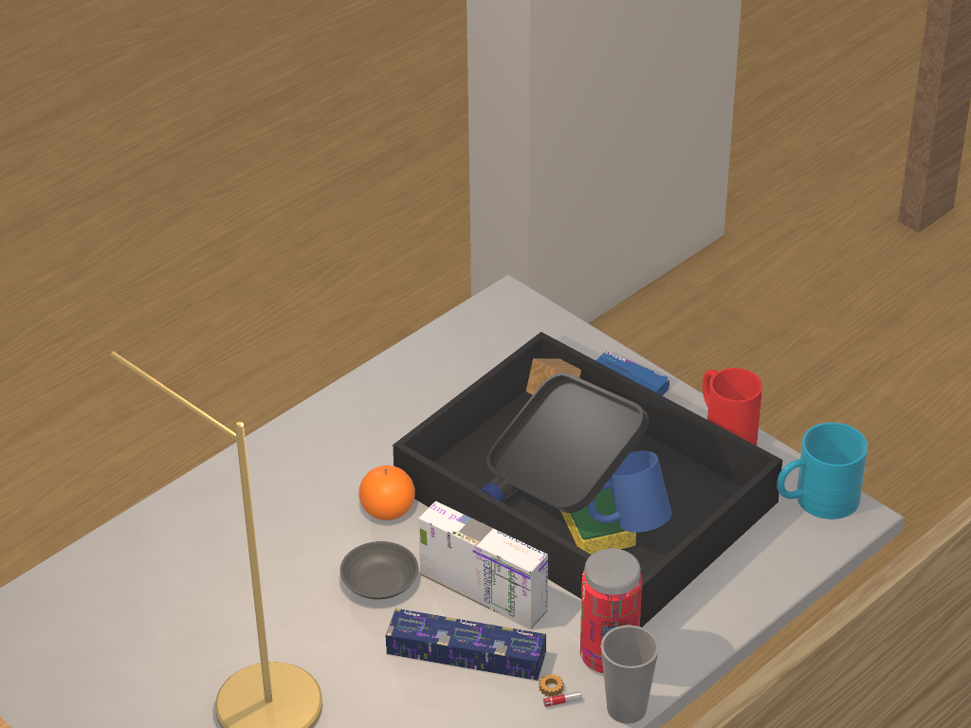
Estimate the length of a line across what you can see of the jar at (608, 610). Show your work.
True span ~ 6.9 cm
Edge pixels: (582, 610), (640, 611)
Span in the image = sqrt((640 - 582)**2 + (611 - 610)**2) = 58 px
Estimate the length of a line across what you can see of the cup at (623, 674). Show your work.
True span ~ 5.5 cm
Edge pixels: (604, 674), (652, 674)
Span in the image = 652 - 604 = 48 px
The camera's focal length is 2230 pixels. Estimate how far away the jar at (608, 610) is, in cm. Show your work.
Depth = focal length * true span / span in the image = 2230 * 6.9 / 58 = 265.3 cm
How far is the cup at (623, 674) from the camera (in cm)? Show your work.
Depth = focal length * true span / span in the image = 2230 * 5.5 / 48 = 255.5 cm
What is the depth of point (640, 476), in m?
2.740
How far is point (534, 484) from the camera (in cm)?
282.5
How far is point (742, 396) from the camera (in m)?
2.970
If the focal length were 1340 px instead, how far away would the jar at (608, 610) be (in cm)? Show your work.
Depth = focal length * true span / span in the image = 1340 * 6.9 / 58 = 159.4 cm
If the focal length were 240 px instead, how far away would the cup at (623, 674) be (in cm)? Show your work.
Depth = focal length * true span / span in the image = 240 * 5.5 / 48 = 27.5 cm
